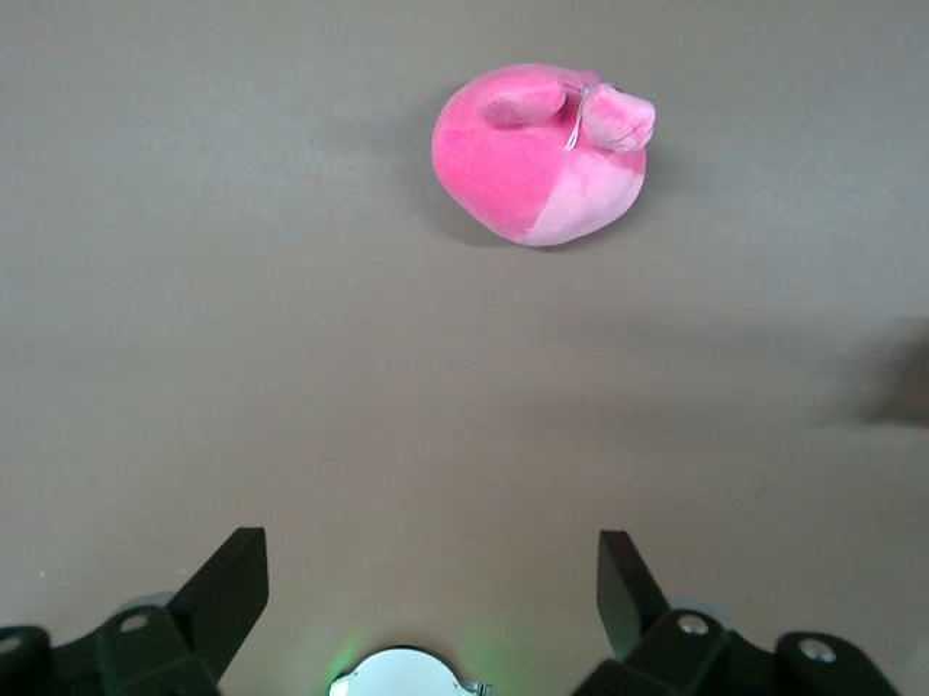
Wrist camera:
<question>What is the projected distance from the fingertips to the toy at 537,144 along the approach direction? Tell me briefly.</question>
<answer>About 10.3 in, forward only.</answer>
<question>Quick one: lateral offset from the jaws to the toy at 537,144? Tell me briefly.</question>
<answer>Looks like 2.4 in to the right.</answer>
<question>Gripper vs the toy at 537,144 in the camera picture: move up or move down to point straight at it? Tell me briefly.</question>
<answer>Direction: up.</answer>
